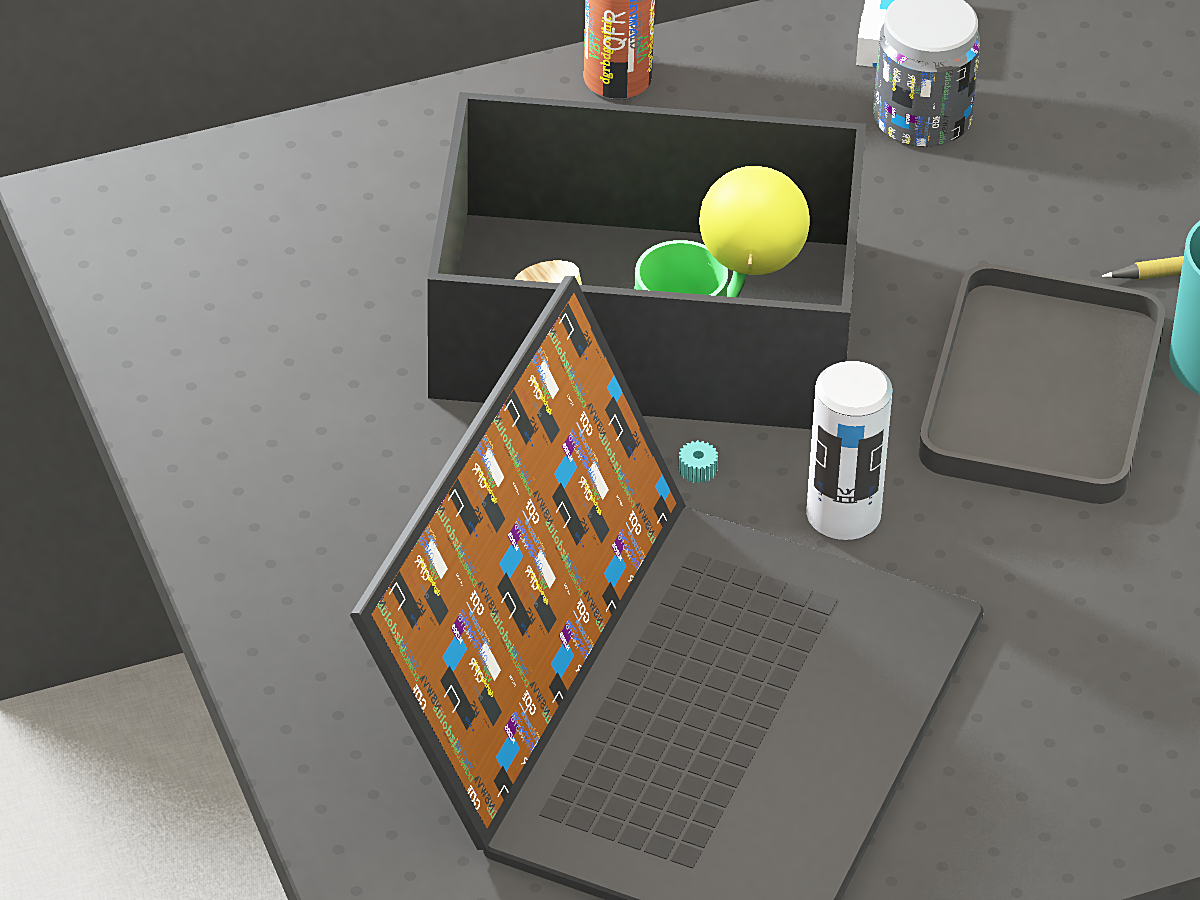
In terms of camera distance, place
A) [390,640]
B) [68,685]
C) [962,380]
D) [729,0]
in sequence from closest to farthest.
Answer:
[390,640] → [962,380] → [729,0] → [68,685]

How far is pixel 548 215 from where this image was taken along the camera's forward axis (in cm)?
360.5

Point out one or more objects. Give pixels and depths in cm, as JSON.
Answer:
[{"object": "tray", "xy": [1042, 383], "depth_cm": 349.9}, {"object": "jar", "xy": [926, 71], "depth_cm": 361.7}]

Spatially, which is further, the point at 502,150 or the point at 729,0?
the point at 729,0

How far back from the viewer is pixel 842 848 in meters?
3.179

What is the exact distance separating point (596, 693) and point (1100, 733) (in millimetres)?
345

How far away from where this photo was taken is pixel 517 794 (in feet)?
10.518

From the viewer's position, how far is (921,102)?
11.942ft

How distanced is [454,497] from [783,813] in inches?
12.10

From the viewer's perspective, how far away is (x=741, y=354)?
3.418 metres

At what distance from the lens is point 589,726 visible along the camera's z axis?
3.249 m

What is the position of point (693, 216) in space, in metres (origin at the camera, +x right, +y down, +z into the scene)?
(0.070, -0.175, 3.591)

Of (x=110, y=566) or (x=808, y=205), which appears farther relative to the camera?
(x=110, y=566)

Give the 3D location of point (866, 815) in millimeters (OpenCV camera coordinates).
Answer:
(178, 244, 3200)

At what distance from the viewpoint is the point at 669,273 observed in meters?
3.490

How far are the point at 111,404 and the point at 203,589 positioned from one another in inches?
7.70

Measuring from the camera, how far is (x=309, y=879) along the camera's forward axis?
10.391 ft

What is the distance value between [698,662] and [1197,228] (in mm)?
505
